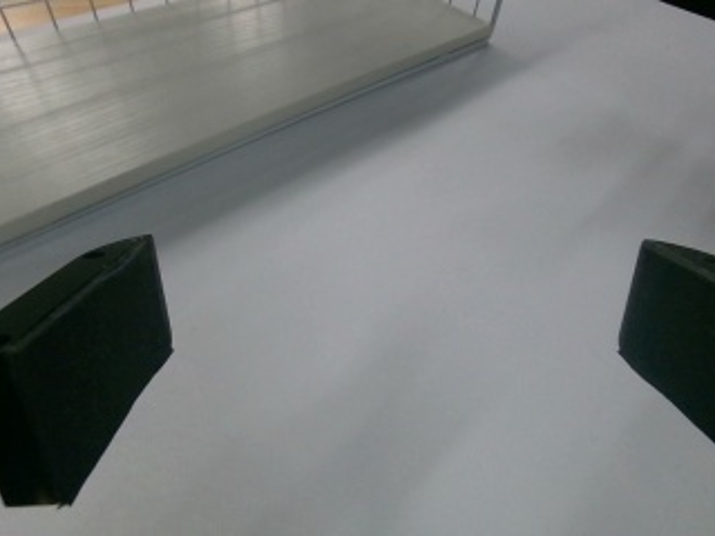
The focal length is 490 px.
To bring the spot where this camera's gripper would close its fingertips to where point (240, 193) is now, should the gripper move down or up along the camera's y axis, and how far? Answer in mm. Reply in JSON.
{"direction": "up", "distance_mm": 40}

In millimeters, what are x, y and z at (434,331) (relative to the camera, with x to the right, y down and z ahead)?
(32, 27, 204)

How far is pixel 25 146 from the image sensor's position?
0.23 metres

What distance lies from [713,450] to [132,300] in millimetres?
209

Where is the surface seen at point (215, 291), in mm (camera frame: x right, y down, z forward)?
(-61, 10, 208)

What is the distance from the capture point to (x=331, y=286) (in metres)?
0.21

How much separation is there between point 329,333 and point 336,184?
94 mm

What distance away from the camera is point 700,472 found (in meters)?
0.17

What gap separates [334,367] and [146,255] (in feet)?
0.38

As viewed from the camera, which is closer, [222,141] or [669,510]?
[669,510]

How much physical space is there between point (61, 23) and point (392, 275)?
11.03 inches

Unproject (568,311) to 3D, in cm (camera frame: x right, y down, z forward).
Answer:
(9.5, 2.0, 21.8)

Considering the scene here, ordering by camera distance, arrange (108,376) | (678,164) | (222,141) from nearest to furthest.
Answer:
(108,376)
(222,141)
(678,164)

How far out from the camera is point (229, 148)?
0.868 ft

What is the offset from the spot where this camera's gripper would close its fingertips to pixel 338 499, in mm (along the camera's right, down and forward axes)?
(-17, 74, 47)

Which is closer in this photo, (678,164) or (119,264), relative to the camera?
(119,264)

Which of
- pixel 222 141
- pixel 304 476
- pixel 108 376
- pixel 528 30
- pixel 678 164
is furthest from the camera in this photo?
pixel 528 30

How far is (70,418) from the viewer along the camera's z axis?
0.07m

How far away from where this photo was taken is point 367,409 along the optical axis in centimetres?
17.9

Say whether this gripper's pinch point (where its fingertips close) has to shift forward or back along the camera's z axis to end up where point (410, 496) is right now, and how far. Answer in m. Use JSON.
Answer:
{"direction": "forward", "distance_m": 0.049}

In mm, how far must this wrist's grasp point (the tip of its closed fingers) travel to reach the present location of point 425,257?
122

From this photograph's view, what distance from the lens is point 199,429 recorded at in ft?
0.56

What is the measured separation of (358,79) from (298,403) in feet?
0.69

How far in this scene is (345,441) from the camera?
0.561ft

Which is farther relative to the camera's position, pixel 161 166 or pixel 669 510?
pixel 161 166

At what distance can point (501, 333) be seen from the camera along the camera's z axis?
0.678 ft

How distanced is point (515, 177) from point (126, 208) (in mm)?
208
